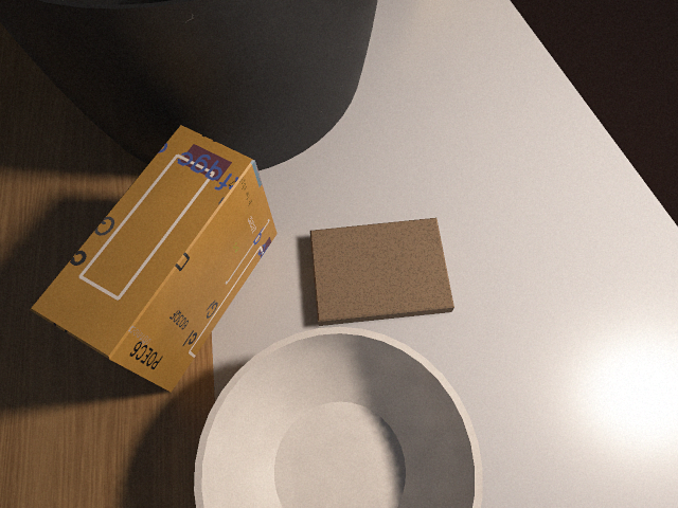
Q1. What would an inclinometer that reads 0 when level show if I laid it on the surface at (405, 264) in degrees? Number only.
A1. 0

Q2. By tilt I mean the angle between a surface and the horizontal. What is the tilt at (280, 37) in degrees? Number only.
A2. 88

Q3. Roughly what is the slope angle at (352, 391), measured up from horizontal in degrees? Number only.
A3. 38

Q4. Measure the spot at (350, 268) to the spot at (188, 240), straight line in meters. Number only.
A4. 0.091

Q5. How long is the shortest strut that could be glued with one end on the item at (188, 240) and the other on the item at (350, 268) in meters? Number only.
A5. 0.018

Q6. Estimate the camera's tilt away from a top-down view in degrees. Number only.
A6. 24

